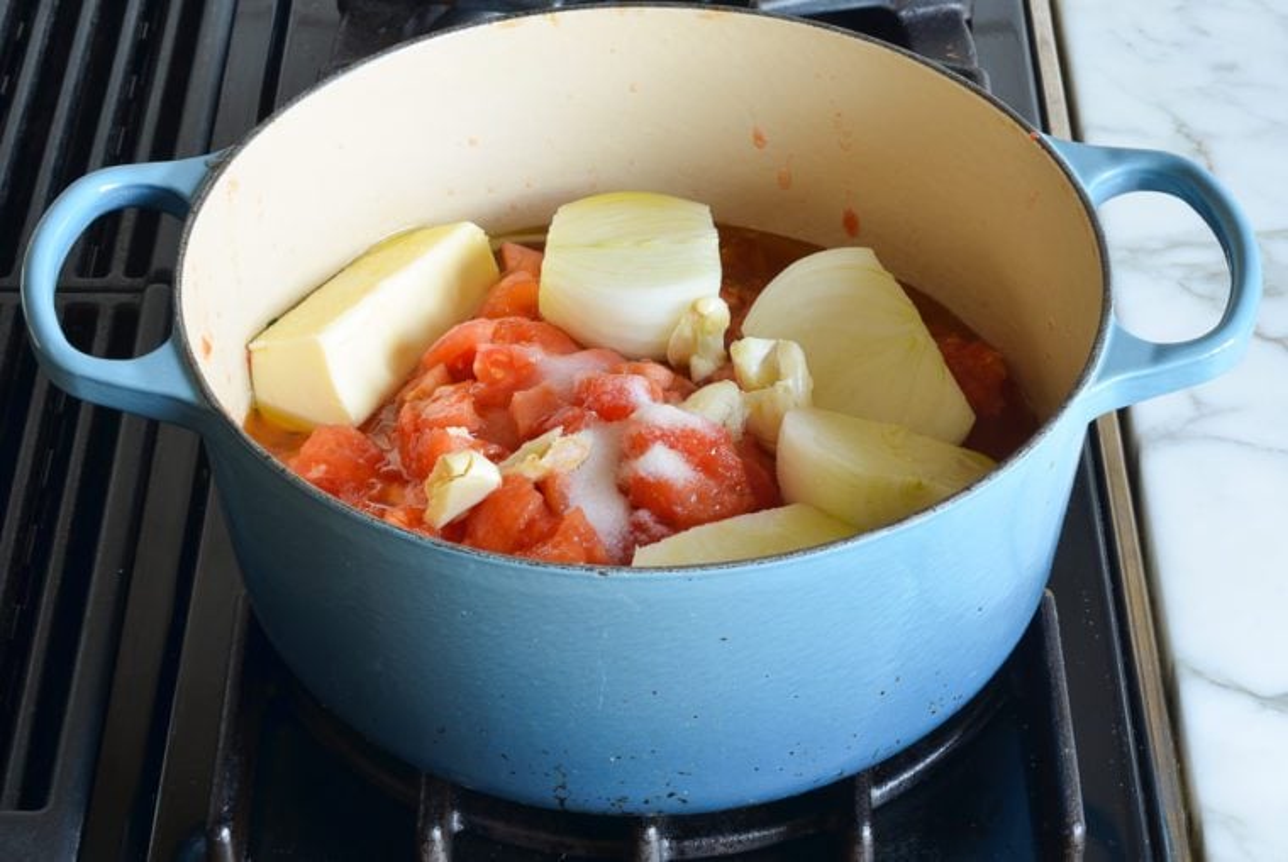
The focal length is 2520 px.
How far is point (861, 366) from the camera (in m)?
0.78
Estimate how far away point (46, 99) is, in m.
0.95
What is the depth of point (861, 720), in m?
0.69
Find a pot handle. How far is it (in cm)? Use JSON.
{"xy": [1241, 256], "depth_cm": 69.8}
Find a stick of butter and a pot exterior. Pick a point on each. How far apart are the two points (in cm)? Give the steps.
Stick of butter: at (370, 326), depth ≈ 79.4 cm
Pot exterior: at (646, 646), depth ≈ 64.0 cm
Difference across the image ≈ 12.3 cm
Depth difference = 79.4 − 64.0 = 15.4 cm
Straight-line distance = √(difference across the image² + depth difference²) = √(12.3² + 15.4²) = 19.7 cm
